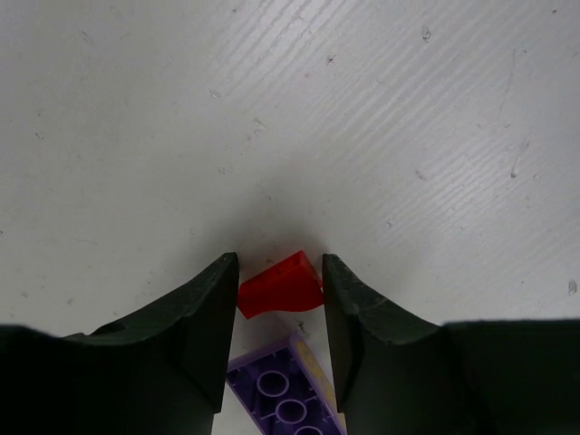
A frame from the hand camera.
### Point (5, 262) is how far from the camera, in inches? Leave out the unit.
6.0

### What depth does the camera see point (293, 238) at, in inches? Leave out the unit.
5.8

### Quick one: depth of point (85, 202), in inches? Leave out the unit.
5.7

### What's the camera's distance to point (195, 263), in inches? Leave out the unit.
6.0

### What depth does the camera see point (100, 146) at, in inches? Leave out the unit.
5.4

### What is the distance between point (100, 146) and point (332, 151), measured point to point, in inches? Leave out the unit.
3.6

